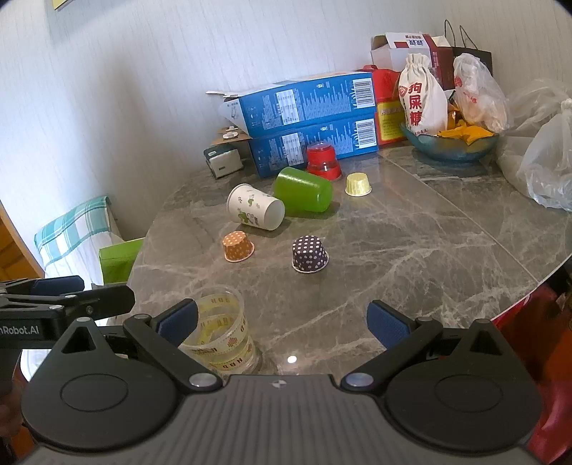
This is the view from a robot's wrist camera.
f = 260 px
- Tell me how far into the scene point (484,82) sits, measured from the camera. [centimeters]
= 34
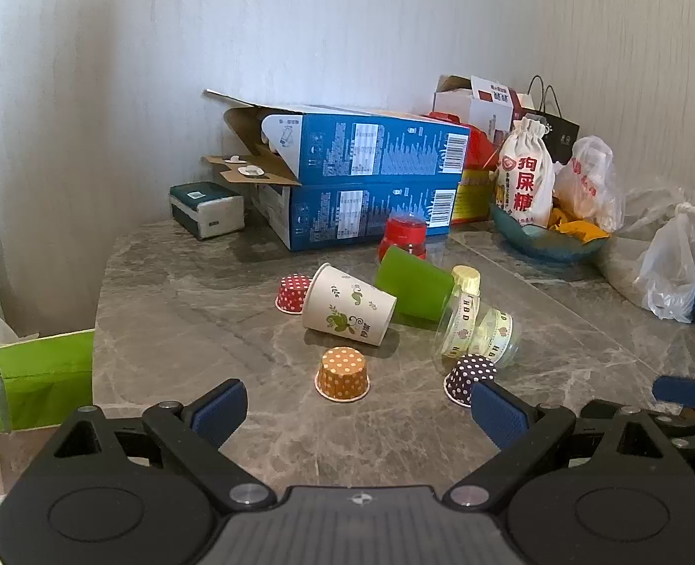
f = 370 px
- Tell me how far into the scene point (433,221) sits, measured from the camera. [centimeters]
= 66
